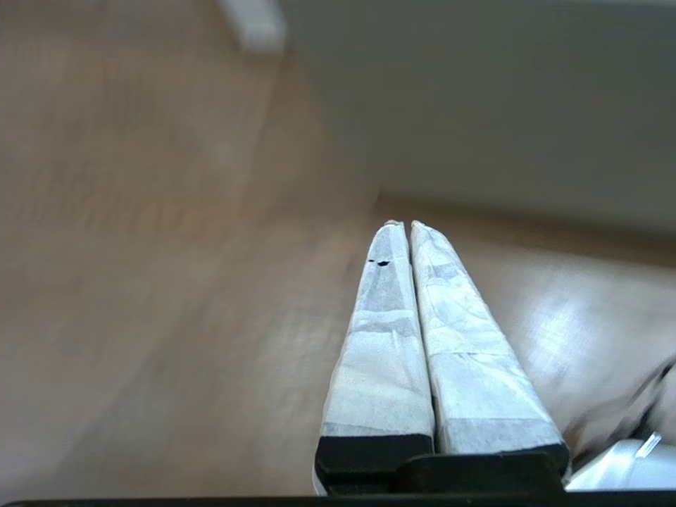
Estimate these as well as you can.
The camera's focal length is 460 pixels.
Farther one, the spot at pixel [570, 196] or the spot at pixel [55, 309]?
The spot at pixel [55, 309]

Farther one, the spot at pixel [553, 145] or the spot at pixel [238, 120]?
The spot at pixel [238, 120]

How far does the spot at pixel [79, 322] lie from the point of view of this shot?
Approximately 1076 mm

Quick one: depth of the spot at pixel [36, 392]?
Approximately 1050 mm

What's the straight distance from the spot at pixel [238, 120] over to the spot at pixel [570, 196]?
Approximately 775 mm

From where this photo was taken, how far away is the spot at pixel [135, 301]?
Approximately 1054 mm

